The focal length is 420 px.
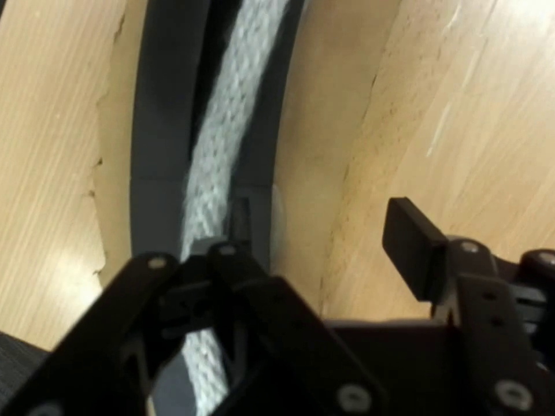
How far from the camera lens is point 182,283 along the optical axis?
11.3 cm

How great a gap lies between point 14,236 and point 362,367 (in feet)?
0.873

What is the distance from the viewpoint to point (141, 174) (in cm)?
18.4

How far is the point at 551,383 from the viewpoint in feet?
0.271

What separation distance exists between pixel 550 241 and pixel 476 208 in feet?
0.175

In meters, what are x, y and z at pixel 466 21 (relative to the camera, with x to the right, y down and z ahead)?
(0.112, -0.111, 0.260)

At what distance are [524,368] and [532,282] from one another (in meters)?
0.053

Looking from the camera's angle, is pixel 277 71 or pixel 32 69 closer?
pixel 277 71

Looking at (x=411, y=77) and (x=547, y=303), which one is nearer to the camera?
(x=547, y=303)

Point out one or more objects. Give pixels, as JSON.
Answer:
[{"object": "rope", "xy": [226, 104]}]

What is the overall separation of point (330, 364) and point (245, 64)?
0.134m

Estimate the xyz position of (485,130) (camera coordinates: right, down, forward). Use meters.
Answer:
(0.128, -0.048, 0.271)

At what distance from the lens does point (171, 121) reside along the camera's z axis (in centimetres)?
18.4

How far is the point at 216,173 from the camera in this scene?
0.595 feet

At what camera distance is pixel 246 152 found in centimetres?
18.8

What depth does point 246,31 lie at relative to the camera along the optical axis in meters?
0.170

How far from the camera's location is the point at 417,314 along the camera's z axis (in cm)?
28.9

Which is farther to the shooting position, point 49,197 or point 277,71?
point 49,197
